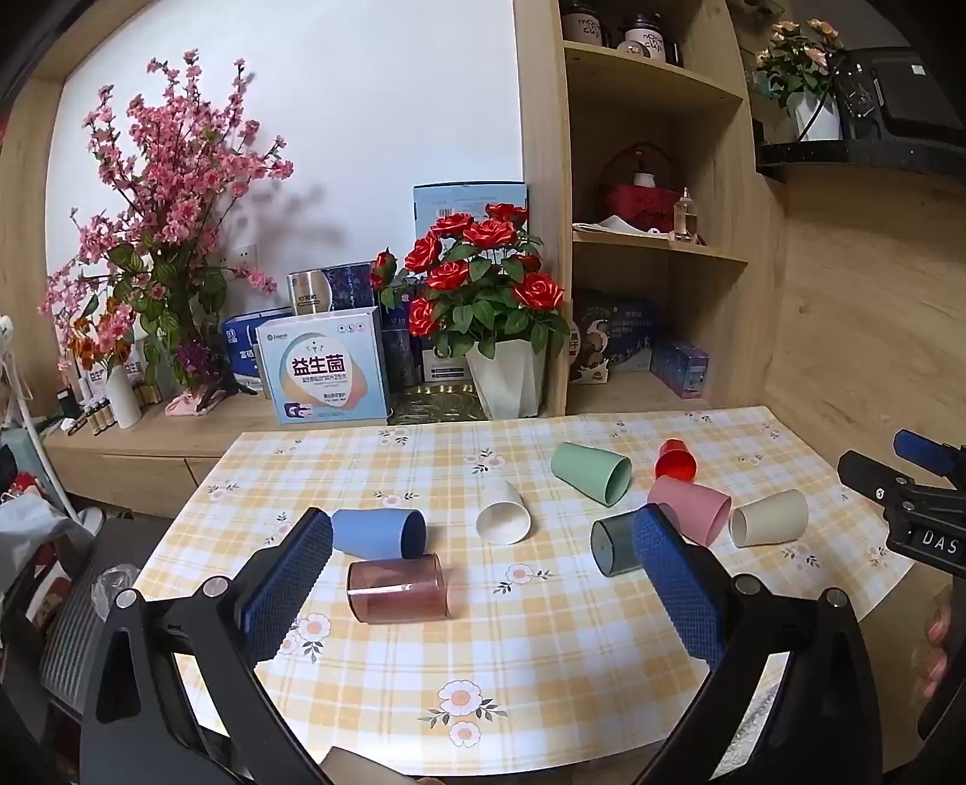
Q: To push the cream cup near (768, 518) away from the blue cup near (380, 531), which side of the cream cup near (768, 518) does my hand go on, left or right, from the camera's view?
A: Left.
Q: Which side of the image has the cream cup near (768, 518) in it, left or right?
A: Right.
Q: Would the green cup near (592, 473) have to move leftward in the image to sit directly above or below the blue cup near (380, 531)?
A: Yes.
